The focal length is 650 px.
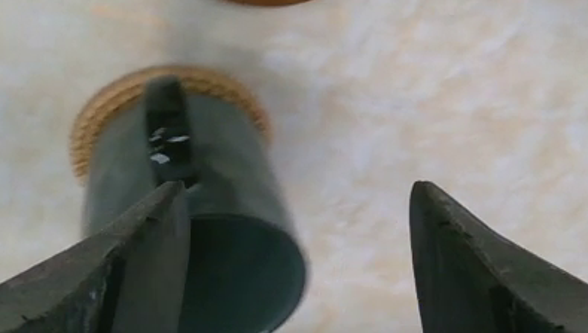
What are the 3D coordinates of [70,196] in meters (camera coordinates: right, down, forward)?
(-0.114, 0.015, 0.336)

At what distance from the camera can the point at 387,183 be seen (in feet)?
1.26

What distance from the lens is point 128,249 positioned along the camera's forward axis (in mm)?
106

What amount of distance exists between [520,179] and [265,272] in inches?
8.14

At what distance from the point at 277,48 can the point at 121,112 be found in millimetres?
78

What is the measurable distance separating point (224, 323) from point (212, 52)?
121 millimetres

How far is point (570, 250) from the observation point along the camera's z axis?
478 mm

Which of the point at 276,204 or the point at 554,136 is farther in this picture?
the point at 554,136

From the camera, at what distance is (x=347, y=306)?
45.8 centimetres

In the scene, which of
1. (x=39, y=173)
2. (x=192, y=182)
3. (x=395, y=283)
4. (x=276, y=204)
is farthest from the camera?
(x=395, y=283)

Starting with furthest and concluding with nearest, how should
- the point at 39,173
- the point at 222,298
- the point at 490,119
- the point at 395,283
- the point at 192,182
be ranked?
the point at 395,283, the point at 490,119, the point at 39,173, the point at 222,298, the point at 192,182

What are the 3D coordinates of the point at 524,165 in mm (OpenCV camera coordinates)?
(146, -1, 402)

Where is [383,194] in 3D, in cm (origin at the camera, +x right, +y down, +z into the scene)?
(5.4, 1.6, 38.9)

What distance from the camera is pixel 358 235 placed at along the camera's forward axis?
410 mm

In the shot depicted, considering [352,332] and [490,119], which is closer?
[490,119]

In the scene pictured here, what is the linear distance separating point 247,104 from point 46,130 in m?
0.10

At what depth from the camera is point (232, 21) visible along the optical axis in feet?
0.95

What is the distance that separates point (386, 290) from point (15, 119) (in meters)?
0.27

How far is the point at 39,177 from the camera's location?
323 mm

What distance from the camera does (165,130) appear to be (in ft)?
0.75

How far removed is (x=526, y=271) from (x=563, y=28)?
0.28 m

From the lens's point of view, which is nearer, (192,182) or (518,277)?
(518,277)

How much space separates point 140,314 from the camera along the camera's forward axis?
0.11 m
